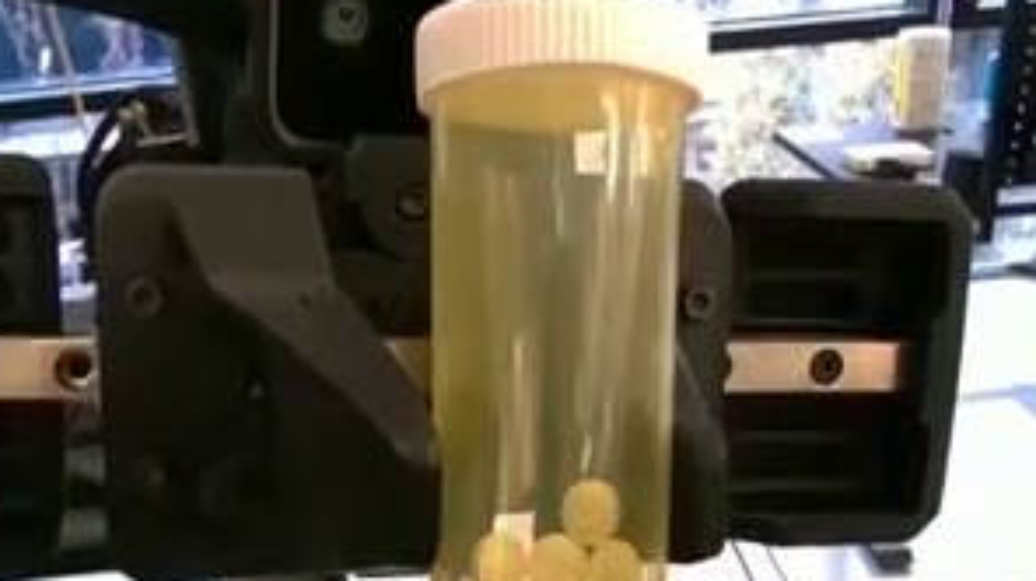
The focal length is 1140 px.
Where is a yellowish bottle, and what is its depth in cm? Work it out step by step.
Position in the image: (558, 64)
Edge pixels: (435, 353), (670, 353)
Apparent span = 670 − 435 = 235 px
Actual span ≈ 2.2 cm
Depth = focal length × actual span ÷ apparent span = 1140 × 2.2 ÷ 235 = 10.7 cm
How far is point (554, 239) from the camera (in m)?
0.103
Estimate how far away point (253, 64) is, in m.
0.181
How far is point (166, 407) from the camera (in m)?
0.152
